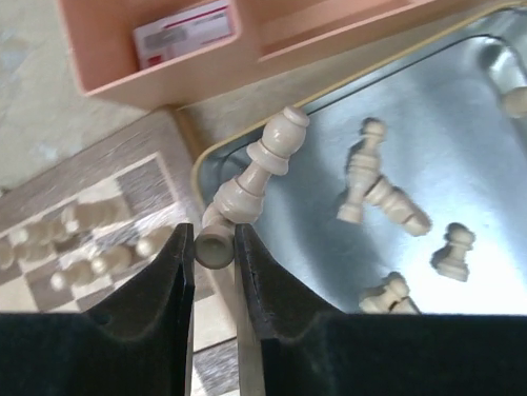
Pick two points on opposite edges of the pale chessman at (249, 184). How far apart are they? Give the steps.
Physical size ≈ 6.3 cm
Edges: (200, 263), (297, 109)
Apparent size = √((297 - 200)² + (263 - 109)²) = 182 px
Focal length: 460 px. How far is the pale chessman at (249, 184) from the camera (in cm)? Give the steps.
Distance from the camera = focal length × physical size / apparent size = 460 × 6.3 / 182 = 15.9 cm
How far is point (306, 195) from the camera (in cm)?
27.8
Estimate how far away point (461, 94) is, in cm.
25.2
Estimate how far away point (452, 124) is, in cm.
25.4
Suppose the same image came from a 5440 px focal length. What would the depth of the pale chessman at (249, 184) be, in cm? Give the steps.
Distance from the camera = focal length × physical size / apparent size = 5440 × 6.3 / 182 = 188.3 cm
